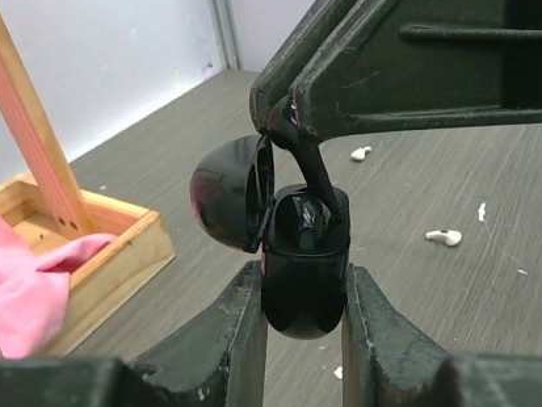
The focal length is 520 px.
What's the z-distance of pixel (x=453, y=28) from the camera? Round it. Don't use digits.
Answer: thirteen centimetres
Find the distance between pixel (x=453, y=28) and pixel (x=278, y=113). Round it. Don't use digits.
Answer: five centimetres
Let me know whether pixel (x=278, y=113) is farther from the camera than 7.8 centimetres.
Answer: yes
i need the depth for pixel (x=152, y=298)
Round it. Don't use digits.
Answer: forty-eight centimetres
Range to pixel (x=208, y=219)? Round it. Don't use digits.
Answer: twelve centimetres
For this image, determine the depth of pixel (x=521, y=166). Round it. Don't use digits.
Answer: fifty-five centimetres
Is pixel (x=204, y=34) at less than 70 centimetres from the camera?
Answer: no
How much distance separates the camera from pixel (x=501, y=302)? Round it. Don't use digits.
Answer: forty centimetres
